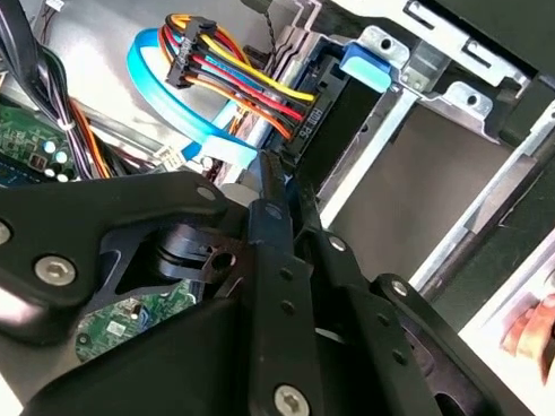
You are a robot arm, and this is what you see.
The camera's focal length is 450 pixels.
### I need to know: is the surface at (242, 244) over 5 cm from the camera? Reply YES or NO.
YES

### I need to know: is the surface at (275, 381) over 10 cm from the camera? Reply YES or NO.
NO

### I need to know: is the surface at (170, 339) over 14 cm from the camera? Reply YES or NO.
NO

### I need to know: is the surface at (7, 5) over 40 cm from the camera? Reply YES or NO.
NO

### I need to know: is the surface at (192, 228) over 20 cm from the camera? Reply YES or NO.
NO

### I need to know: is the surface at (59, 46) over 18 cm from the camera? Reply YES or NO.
YES

